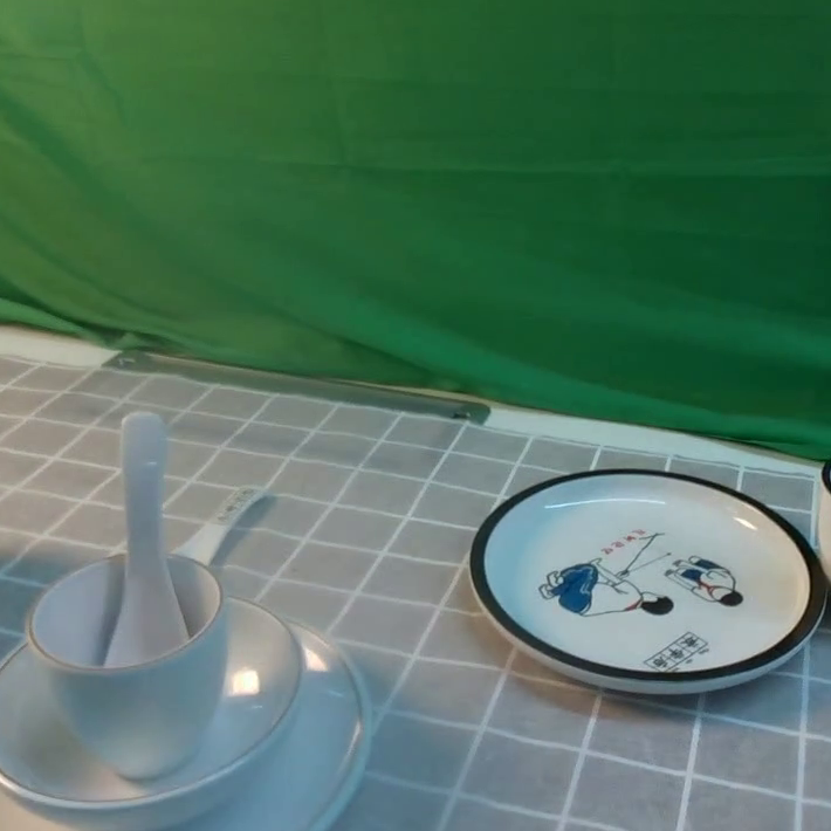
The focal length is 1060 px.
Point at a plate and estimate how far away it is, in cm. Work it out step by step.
Position in the image: (648, 583)
Edges: (469, 558), (824, 605)
Apparent size = sqrt((824 - 469)^2 + (605 - 558)^2) = 358 px
Physical size ≈ 18.8 cm
Distance from the camera = focal length * physical size / apparent size = 1060 * 18.8 / 358 = 55.7 cm
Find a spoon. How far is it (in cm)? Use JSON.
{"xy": [149, 632], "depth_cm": 41.6}
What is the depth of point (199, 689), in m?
0.412
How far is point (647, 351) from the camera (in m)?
0.736
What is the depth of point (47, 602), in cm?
42.6
